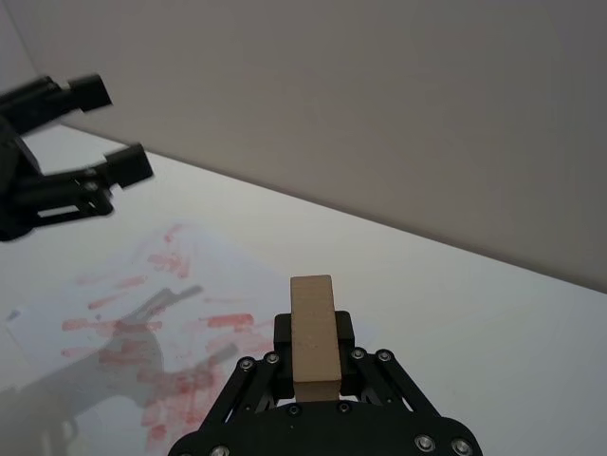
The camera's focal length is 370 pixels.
In this picture, how far from the camera is point column 172, row 46? Answer in a sentence.
That's 48cm.
Point column 172, row 46 and point column 505, row 304: distance? Tell me briefly.
Straight line: 49cm.
Which is the more distant of point column 536, row 76 and point column 243, row 273? Tell me briefly.
Point column 243, row 273, by depth.
I'd like to know which is nearer the camera: point column 420, row 16 or point column 276, row 191. Answer in a sentence.
That's point column 420, row 16.
I'm trying to figure out if point column 505, row 304 or point column 343, row 355 is closer to the camera. Which? Tell me briefly.
Should be point column 343, row 355.
Quick check: how far is point column 343, row 355 from point column 536, row 76? Tell me briefly.
~30cm
How far is point column 420, row 16 from point column 243, row 273? Tell me briefly.
Estimated: 29cm.
